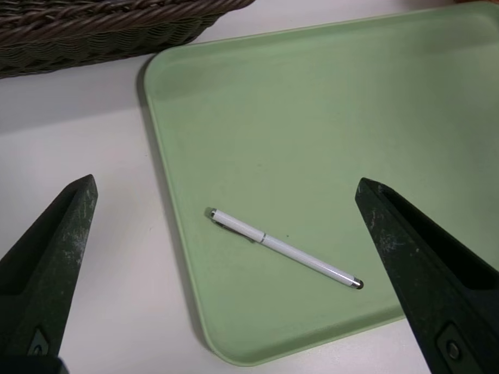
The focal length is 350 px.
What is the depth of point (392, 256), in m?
0.103
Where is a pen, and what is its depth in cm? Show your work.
Pixel: (284, 248)
Opposite edges: (208, 212), (362, 288)
Size in the image = sqrt((362 - 208)^2 + (288 - 212)^2) = 172 px
True size ≈ 14.0 cm
Depth = focal length * true size / size in the image = 350 * 14.0 / 172 = 28.5 cm
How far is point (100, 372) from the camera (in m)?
0.258
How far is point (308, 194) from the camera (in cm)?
30.2
